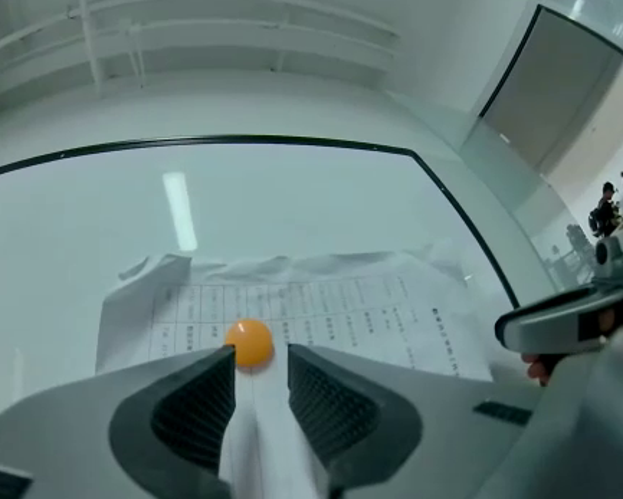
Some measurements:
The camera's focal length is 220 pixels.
<question>Where along the depth axis is the spot at 251,235, counting from the camera in cm?</question>
<answer>Estimated at 17.6 centimeters.</answer>
<question>Judging from the image, how far is the spot at 318,75 from the magnet at 249,342 in cm?</question>
<answer>About 223.3 centimeters, straight-line.</answer>
<question>distance the spot at 251,235 and the spot at 229,200
Answer in cm.</question>
<answer>I'd say 4.4 centimeters.</answer>
<question>Does the magnet at 249,342 fall at a range of less than 5 centimeters from the camera? (yes/no)</question>
<answer>No.</answer>
